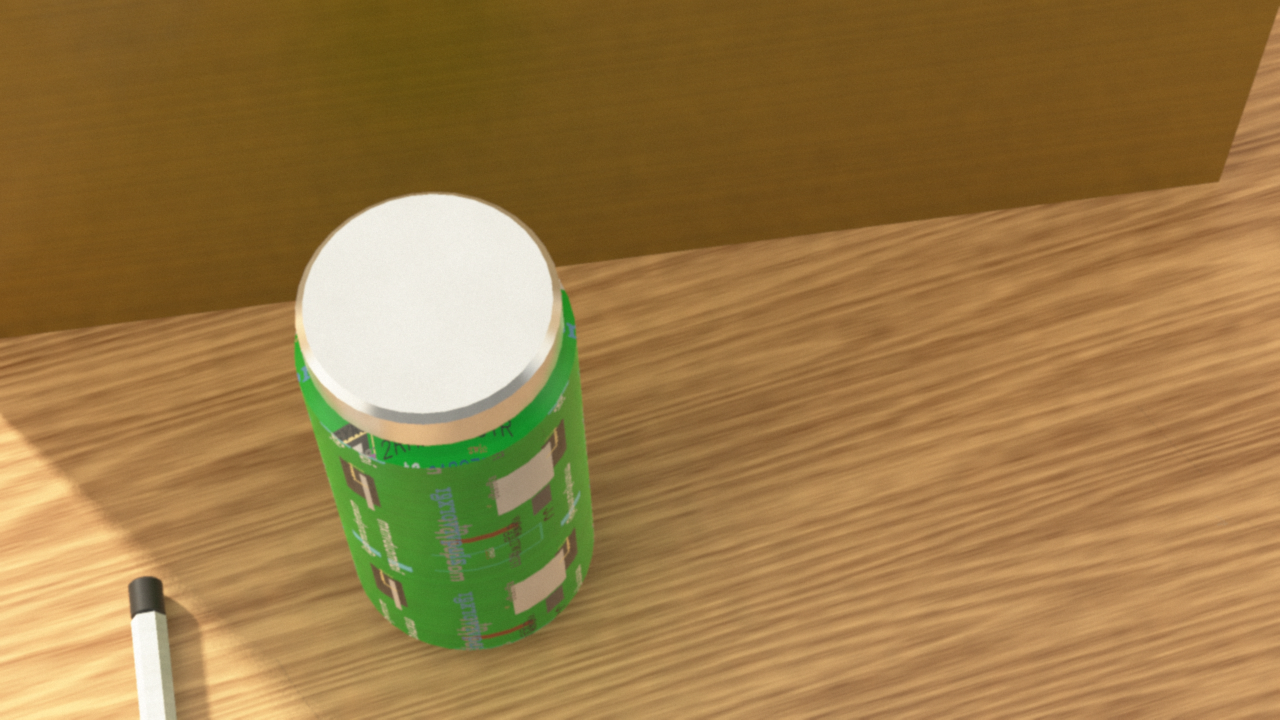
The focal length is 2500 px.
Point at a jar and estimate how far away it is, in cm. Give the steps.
Position in the image: (449, 416)
Opposite edges: (314, 433), (582, 409)
Size in the image = sqrt((582 - 314)^2 + (433 - 409)^2) = 269 px
Physical size ≈ 6.8 cm
Depth = focal length * physical size / size in the image = 2500 * 6.8 / 269 = 63.2 cm
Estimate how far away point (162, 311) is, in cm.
76.1
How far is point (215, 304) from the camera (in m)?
0.762
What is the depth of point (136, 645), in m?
0.707
